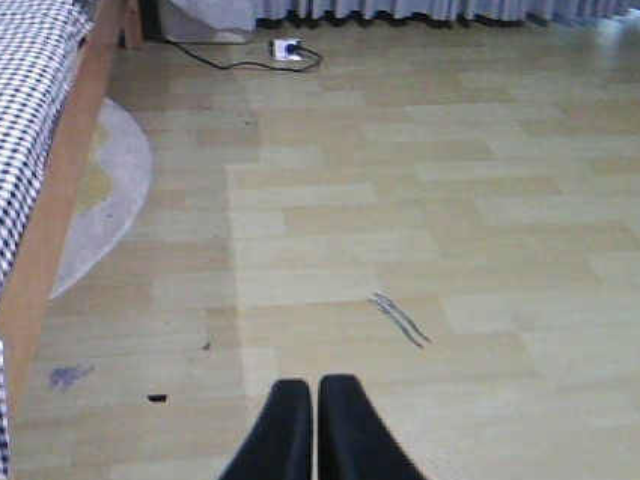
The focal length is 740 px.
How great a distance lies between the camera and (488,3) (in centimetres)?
303.4

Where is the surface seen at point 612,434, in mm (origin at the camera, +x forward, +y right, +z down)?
(1146, 444, 296)

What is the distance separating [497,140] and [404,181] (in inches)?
15.89

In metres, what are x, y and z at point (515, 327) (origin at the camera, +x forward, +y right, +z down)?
(1.551, 0.406, 0.181)

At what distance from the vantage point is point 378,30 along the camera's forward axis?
9.933ft

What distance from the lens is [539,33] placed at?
3.062m

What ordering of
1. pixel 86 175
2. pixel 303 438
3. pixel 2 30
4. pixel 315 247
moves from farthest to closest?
1. pixel 86 175
2. pixel 315 247
3. pixel 2 30
4. pixel 303 438

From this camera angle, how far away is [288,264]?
1697 millimetres

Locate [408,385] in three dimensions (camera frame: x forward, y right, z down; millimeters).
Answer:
(1400, 167, 274)

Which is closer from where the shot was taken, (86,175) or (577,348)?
(577,348)

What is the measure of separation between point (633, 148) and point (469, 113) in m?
0.499

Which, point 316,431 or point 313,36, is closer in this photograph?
point 316,431

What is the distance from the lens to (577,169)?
2120mm

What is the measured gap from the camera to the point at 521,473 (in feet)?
4.094

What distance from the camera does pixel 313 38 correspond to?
9.565 feet

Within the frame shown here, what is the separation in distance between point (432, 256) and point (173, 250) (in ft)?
1.978

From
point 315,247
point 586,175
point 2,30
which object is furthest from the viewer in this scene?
point 586,175

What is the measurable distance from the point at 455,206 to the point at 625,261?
0.424 m

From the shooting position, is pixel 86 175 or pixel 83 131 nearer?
pixel 83 131

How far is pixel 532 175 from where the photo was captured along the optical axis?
2.085m

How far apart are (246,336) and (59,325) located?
37.1 centimetres

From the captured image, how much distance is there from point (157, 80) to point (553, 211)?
4.521 feet

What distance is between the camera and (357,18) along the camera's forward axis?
10.247 feet
